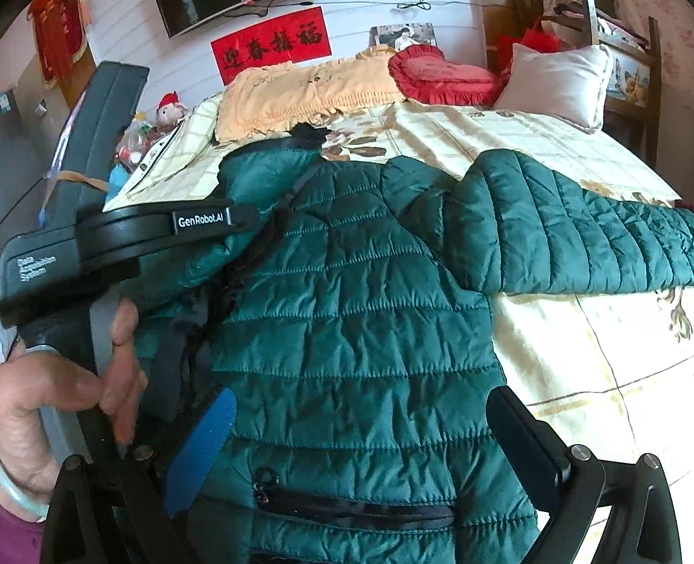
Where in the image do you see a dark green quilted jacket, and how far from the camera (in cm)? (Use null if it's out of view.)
(354, 309), 22 cm
